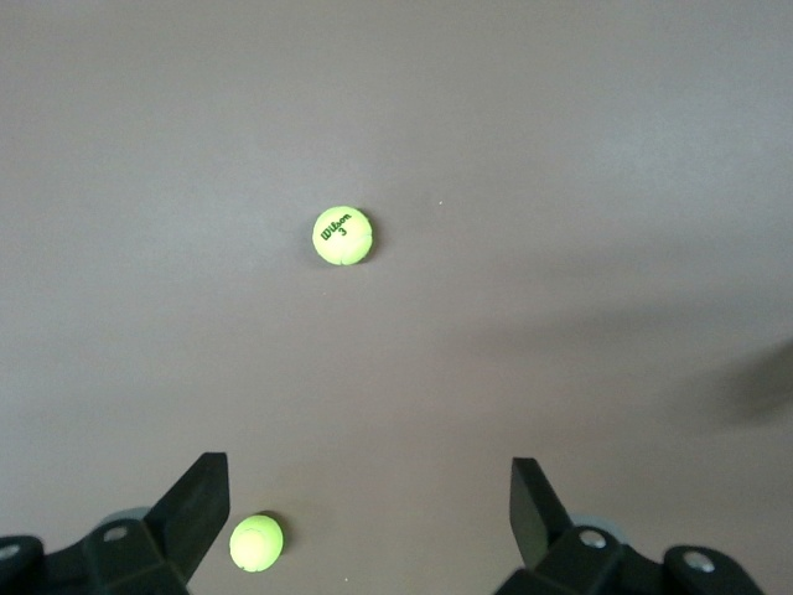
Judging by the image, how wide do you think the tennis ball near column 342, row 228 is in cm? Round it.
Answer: 7 centimeters.
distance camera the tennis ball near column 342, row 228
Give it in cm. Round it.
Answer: 54 centimeters.
